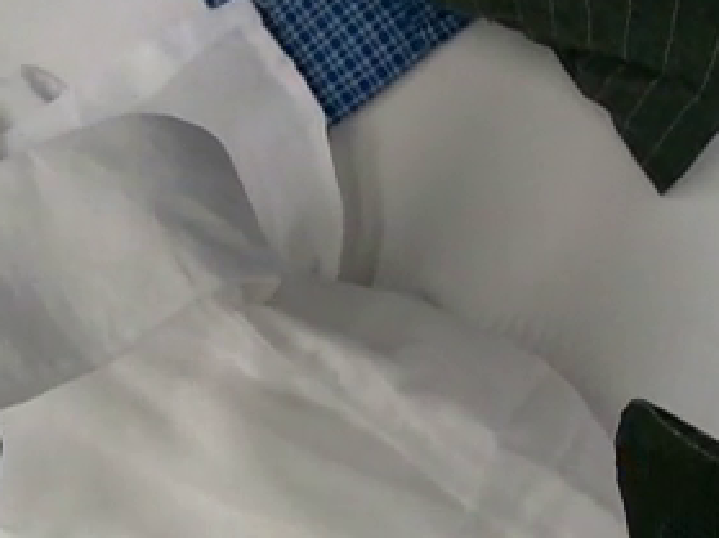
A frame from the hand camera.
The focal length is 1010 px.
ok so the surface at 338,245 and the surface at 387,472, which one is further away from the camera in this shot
Probably the surface at 338,245.

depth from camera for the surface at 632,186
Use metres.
The surface at 632,186 sits about 0.336 m away.

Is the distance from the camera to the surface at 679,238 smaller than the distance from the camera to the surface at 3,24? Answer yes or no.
yes

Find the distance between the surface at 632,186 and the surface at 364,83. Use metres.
Roughly 0.100 m.

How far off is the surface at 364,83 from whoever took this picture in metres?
Estimated at 0.361 m.

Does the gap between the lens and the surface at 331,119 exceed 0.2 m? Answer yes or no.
yes

